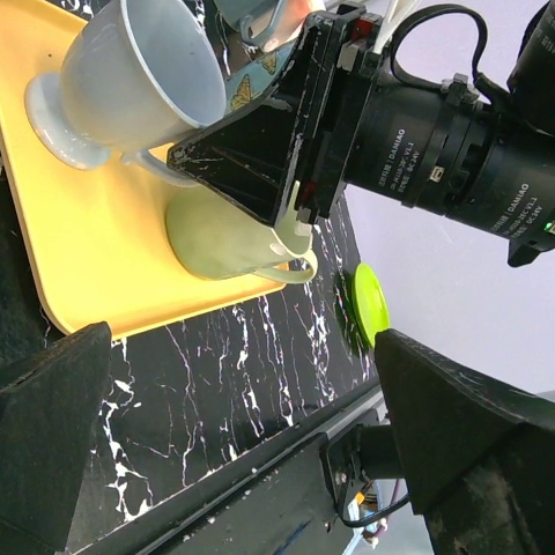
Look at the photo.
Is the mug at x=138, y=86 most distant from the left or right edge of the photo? right
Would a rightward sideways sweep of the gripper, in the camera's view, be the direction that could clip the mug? no
